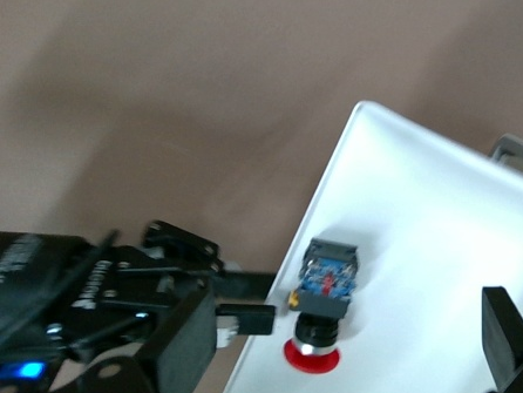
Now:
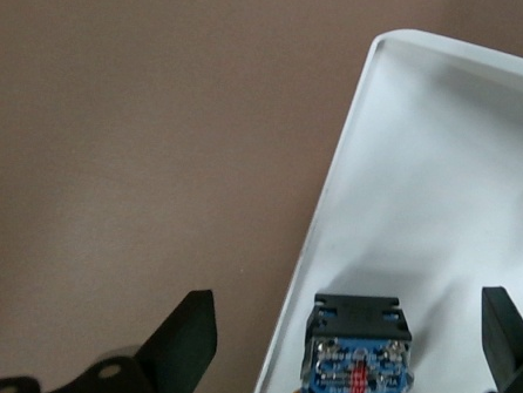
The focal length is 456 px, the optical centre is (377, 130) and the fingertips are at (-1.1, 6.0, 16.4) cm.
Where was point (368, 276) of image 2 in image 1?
[342, 231]
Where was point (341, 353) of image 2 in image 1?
[321, 266]
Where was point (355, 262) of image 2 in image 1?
[335, 223]
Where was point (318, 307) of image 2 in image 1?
[312, 244]
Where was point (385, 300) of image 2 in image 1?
[350, 246]
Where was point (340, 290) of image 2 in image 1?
[325, 237]
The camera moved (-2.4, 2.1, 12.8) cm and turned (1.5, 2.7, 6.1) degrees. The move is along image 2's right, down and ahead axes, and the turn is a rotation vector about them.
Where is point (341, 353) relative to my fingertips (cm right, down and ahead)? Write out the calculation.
Same point in image 1: (321, 266)
Lens distortion: small
With the camera's turn undone = (321, 266) rotated by (-1.5, -2.7, -6.1) degrees = (314, 286)
Shift in y = 286 − 353 = -67 px
Pixels from centre = 286 − 130 = 156 px
Depth = (focal length × move down − pixels from centre × move ahead) ÷ shift = (456 × 2.1 − 156 × 12.8) ÷ (-67) = (957.6 − 1996.8) ÷ (-67) = -1039.2 ÷ (-67) = 15.5 cm
Right of the camera = (x − centre x) × depth ÷ focal length = (341 − 377) × 15.5 ÷ 456 = -1.2 cm
Down from the camera = (y − centre y) × depth ÷ focal length = (353 − 130) × 15.5 ÷ 456 = 7.6 cm
Offset = (right, down, depth) − fingertips = (-1.2, 7.6, 15.5) − (-1.1, 6.0, 16.4) = (-0.1, 1.6, -0.9) cm
Between the fingers? maybe
